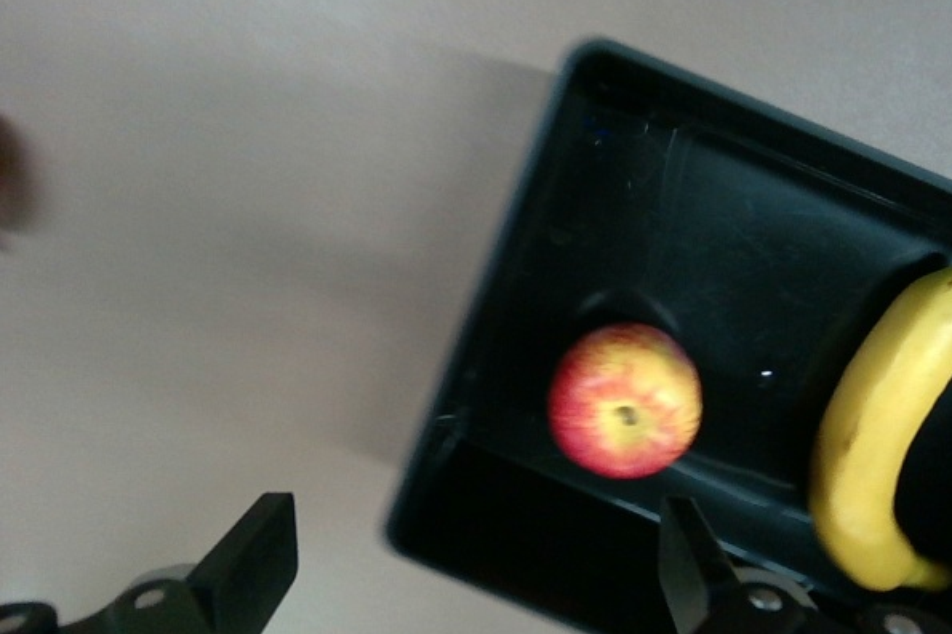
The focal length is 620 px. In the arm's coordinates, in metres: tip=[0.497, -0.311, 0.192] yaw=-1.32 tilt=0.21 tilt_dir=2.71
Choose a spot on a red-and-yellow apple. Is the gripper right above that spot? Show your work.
Red-and-yellow apple: at (624, 399)
Going straight down, the gripper lands at: (544, 318)
Error right in the image ≈ 0.044 m
Error up in the image ≈ -0.018 m
Image right, in the arm's axes = (cos(yaw), sin(yaw)) = (cos(-1.32), sin(-1.32)) = (0.248, -0.969)
Image up, in the arm's axes = (-sin(yaw), cos(yaw)) = (0.969, 0.248)
Move = error right × image right + error up × image up = 0.044 × (0.248, -0.969) + (-0.018) × (0.969, 0.248) = (-0.007, -0.047) m
Goal = tip + move = (0.497, -0.311) + (-0.007, -0.047) = (0.490, -0.358) m
Length of the move = √((-0.007)² + (-0.047)²) = 0.048 m
Lined up (within 0.02 m)? 0.048 ≥ 0.02, so no
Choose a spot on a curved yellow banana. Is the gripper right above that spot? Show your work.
Curved yellow banana: at (916, 348)
Going straight down, the gripper lands at: (544, 318)
Error right in the image ≈ 0.183 m
Error up in the image ≈ 0.000 m
Image right, in the arm's axes = (cos(yaw), sin(yaw)) = (cos(-1.32), sin(-1.32)) = (0.248, -0.969)
Image up, in the arm's axes = (-sin(yaw), cos(yaw)) = (0.969, 0.248)
Move = error right × image right + error up × image up = 0.183 × (0.248, -0.969) + 0.000 × (0.969, 0.248) = (0.045, -0.177) m
Goal = tip + move = (0.497, -0.311) + (0.045, -0.177) = (0.542, -0.488) m
Length of the move = √(0.045² + (-0.177)²) = 0.183 m
Lined up (within 0.02 m)? 0.183 ≥ 0.02, so no
